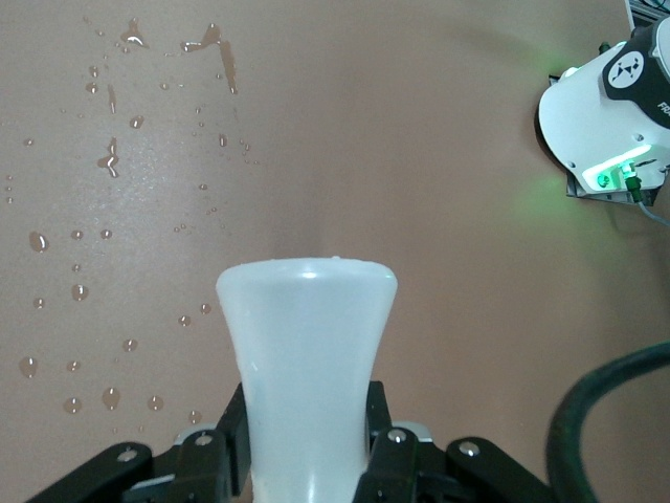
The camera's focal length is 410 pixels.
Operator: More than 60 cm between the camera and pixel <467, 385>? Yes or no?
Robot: No
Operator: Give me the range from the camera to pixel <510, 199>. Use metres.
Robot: Approximately 0.500 m
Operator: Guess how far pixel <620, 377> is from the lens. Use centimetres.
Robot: Approximately 48.8 cm
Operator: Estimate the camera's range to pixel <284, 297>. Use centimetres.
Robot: Approximately 12.7 cm
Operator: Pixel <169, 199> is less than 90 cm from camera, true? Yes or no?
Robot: Yes
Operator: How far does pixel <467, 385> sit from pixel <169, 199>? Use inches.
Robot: Approximately 13.7 in
